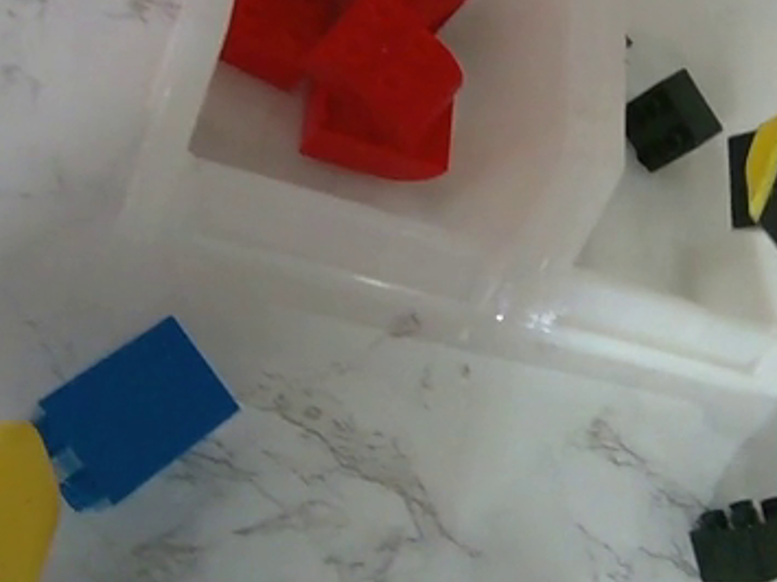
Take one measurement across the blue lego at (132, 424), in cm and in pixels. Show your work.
True size ≈ 3.1 cm
Edge pixels: (94, 367), (162, 469)
Size in pixels = √((162 − 94)² + (469 − 367)²) = 123 px
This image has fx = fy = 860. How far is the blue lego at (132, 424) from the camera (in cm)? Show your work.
Depth = focal length × true size ÷ size in pixels = 860 × 3.1 ÷ 123 = 21.7 cm
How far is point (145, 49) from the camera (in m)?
0.283
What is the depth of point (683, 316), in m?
0.299
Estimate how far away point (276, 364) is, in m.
0.269
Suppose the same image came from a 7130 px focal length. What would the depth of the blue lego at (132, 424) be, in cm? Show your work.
Depth = focal length × true size ÷ size in pixels = 7130 × 3.1 ÷ 123 = 179.7 cm
